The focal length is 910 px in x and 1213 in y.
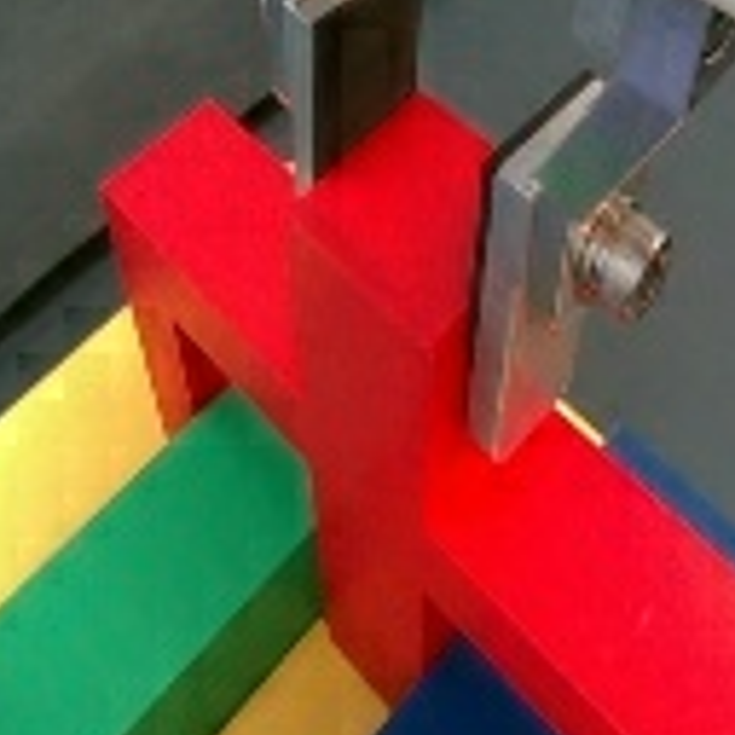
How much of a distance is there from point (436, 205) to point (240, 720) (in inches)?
4.10

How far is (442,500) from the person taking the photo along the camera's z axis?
0.152 metres

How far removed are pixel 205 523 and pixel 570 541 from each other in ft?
0.277

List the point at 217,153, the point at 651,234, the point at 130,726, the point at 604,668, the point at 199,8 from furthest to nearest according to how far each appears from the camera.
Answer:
the point at 199,8 > the point at 217,153 > the point at 130,726 > the point at 604,668 > the point at 651,234

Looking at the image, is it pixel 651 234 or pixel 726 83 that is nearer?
pixel 651 234

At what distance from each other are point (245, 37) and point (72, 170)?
0.281 feet

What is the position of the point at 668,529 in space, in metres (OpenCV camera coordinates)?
(0.051, 0.021, 0.151)

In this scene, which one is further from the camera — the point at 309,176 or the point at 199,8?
the point at 199,8

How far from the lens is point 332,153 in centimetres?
14.4

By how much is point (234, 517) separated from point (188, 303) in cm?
3.7

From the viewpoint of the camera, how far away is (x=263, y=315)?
17.7cm

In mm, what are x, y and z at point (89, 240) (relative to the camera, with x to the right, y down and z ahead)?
(-110, -37, 364)

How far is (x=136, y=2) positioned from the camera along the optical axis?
14.32 inches

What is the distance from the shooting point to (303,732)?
0.197m

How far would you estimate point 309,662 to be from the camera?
0.676 feet

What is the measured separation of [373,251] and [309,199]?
1.4 centimetres

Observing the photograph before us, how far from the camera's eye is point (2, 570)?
22.4cm

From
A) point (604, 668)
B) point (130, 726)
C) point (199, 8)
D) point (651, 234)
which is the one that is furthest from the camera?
point (199, 8)

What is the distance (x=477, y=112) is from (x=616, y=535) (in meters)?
0.266

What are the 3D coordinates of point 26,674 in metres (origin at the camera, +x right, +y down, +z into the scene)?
(-0.070, 0.047, 0.182)

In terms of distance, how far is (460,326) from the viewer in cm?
13.1

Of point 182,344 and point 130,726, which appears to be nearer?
point 130,726

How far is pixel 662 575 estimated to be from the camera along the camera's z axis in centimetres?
14.6
